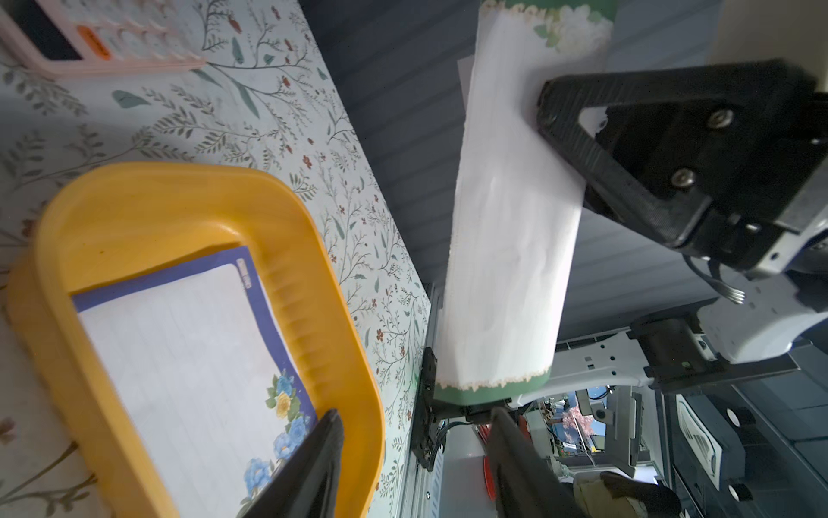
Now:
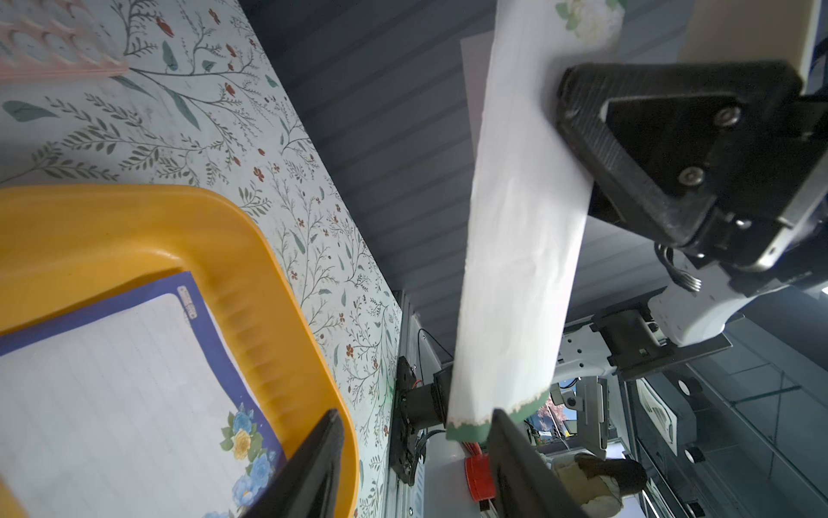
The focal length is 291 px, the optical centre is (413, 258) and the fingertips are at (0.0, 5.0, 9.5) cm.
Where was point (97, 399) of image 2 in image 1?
[174, 347]
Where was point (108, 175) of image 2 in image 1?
[186, 156]
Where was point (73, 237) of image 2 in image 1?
[161, 208]
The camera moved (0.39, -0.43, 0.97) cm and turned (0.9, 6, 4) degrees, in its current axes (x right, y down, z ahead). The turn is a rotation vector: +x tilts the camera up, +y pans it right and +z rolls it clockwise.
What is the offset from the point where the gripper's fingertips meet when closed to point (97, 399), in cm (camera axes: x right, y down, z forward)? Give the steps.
Same point in image 1: (174, 347)
Lens distortion: small
Corrected for the turn = (174, 347) rotated by (-0.9, -6, -4) degrees = (124, 381)
Parallax in x = 124 - 97 = 27 px
Pixels from centre = 124 - 413 = -289 px
Depth = (focal length * move right - pixels from centre * move ahead) / parallax = (291 * 0.39 - (-289) * 0.97) / 27 = (113.49 - (-280.33)) / 27 = 393.82 / 27 = 14.6 cm
Right of the camera ~ -15.9 cm
Down from the camera ~ 6.6 cm
Offset = (right, down, depth) - fingertips = (-15.9, 6.6, 14.6) - (0.0, 5.0, 9.5) = (-15.9, 1.6, 5.1) cm
Is that point where the fingertips would close? no
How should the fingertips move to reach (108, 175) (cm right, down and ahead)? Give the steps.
Same point in image 1: (186, 156)
Lens distortion: small
Corrected for the turn = (186, 156) rotated by (-0.9, -6, -4) degrees = (127, 170)
Parallax in x = 127 - 108 = 19 px
Pixels from centre = 127 - 413 = -286 px
Depth = (focal length * move right - pixels from centre * move ahead) / parallax = (291 * 0.39 - (-286) * 0.97) / 19 = (113.49 - (-277.42)) / 19 = 390.91 / 19 = 20.6 cm
Right of the camera ~ -21.7 cm
Down from the camera ~ -5.5 cm
Offset = (right, down, depth) - fingertips = (-21.7, -5.5, 20.6) - (0.0, 5.0, 9.5) = (-21.7, -10.5, 11.1) cm
Is that point where the fingertips would close? no
